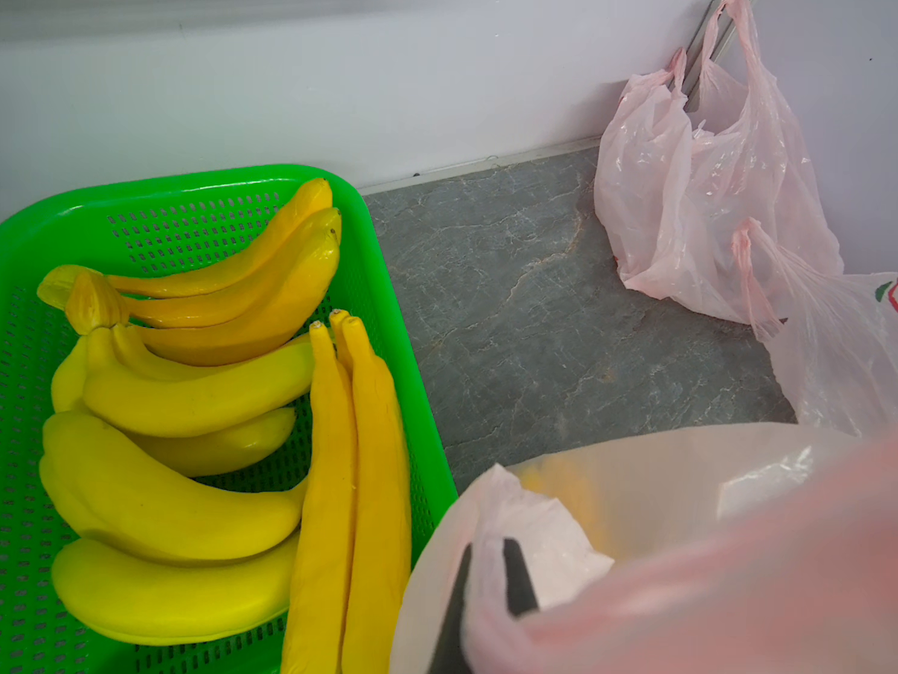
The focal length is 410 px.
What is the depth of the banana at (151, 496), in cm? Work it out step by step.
Physical size ≈ 14.5 cm
Opposite edges: (40, 463), (284, 537)
Size in pixels = sqrt((284 - 40)^2 + (537 - 463)^2) = 255 px
Distance = focal length * physical size / size in pixels = 410 * 14.5 / 255 = 23.3 cm
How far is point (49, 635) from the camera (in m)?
0.233
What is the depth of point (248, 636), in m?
0.281
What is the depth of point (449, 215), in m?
0.499
